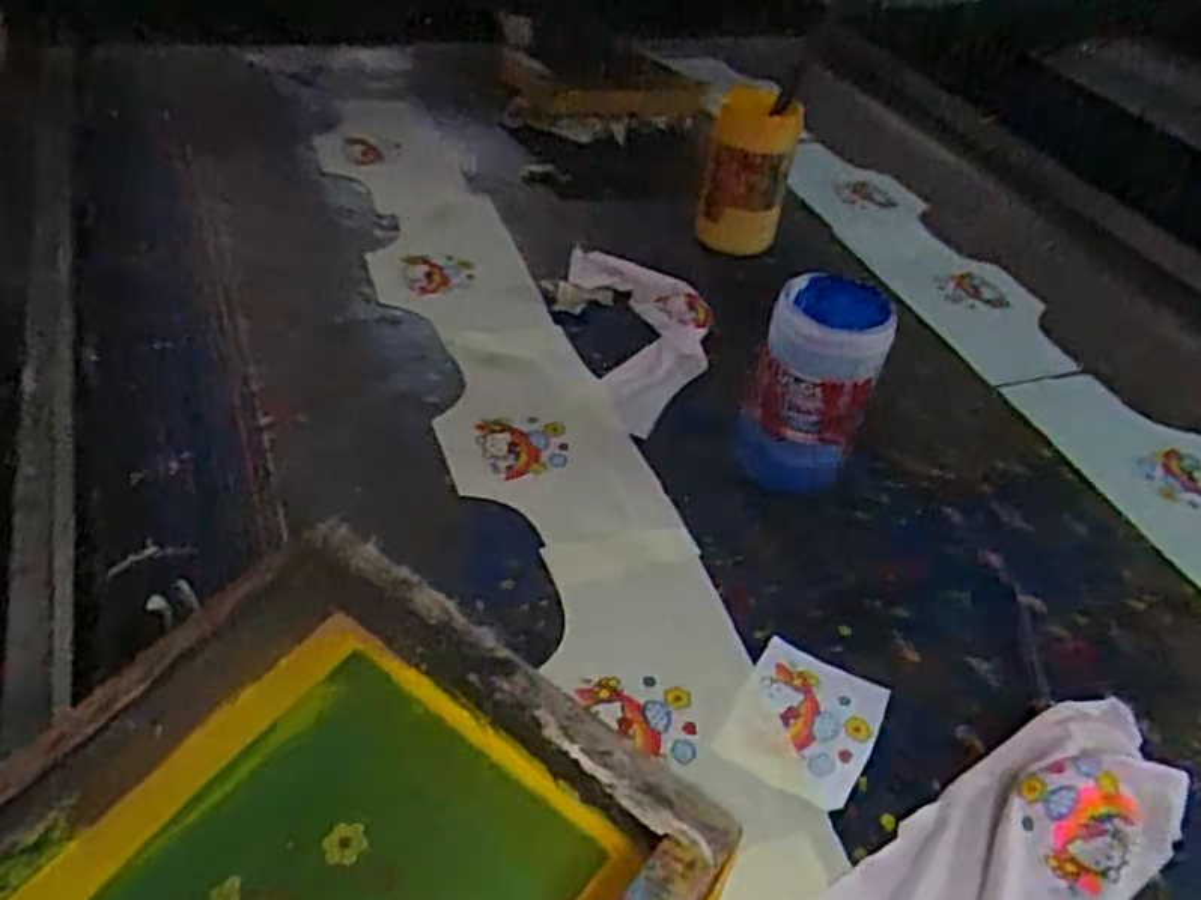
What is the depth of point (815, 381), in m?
0.75
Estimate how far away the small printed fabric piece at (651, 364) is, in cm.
97.7
